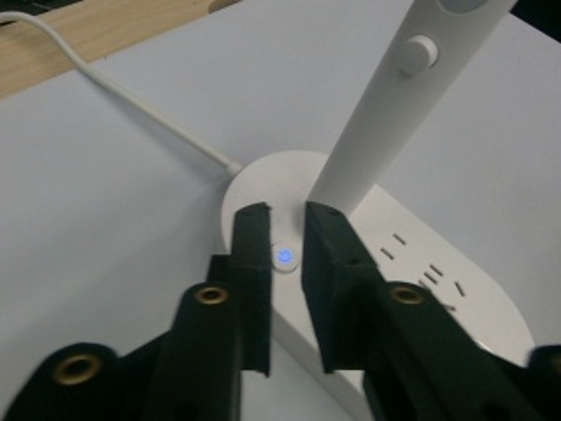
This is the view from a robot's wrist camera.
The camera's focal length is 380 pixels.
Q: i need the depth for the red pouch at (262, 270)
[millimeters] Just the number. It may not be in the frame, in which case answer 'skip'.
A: skip
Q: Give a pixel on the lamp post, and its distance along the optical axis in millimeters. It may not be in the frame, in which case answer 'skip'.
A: (379, 113), 124 mm
